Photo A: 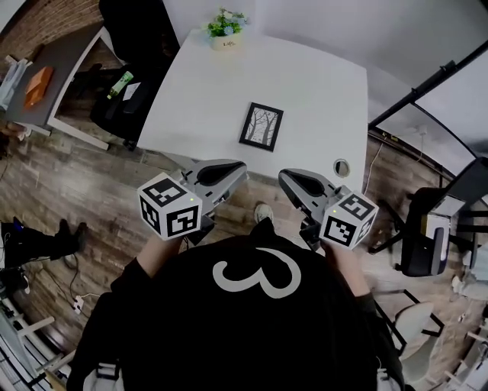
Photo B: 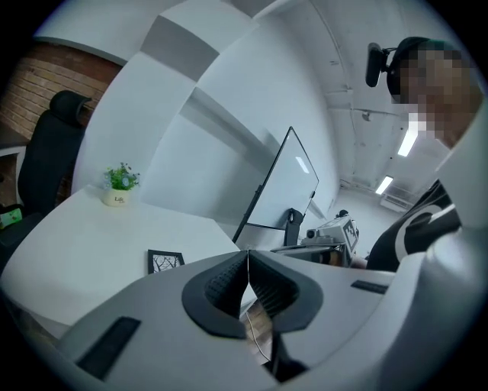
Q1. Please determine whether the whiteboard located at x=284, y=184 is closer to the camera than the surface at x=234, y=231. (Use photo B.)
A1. Yes.

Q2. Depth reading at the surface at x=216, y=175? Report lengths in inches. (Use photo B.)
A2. 36.7 in.

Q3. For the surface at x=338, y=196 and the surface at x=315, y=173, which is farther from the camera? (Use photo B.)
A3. The surface at x=338, y=196.

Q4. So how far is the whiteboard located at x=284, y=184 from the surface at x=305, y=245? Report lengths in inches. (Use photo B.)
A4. 34.7 in.

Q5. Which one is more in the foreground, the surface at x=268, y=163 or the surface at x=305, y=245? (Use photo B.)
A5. The surface at x=305, y=245.

